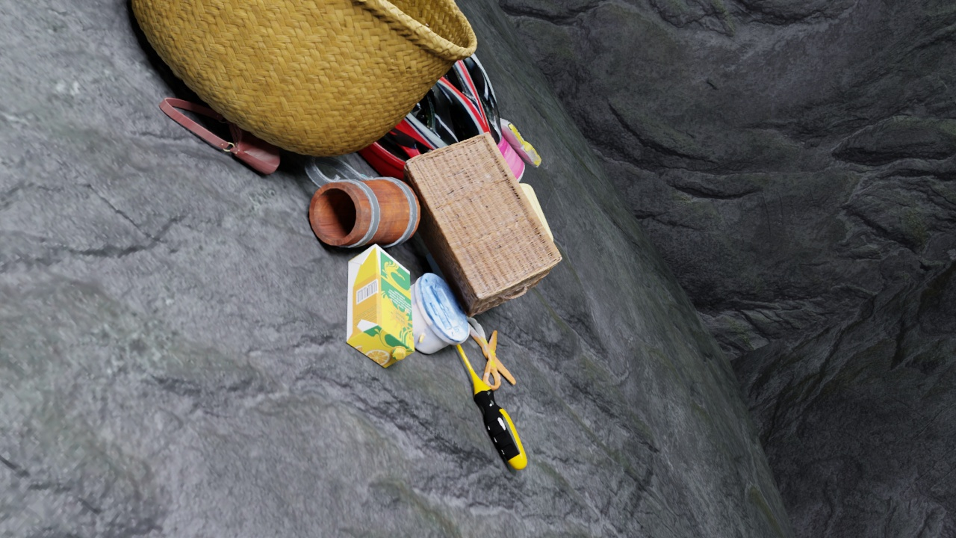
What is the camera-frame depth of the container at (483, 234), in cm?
83.8
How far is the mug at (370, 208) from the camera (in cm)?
76.1
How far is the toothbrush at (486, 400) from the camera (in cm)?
84.5
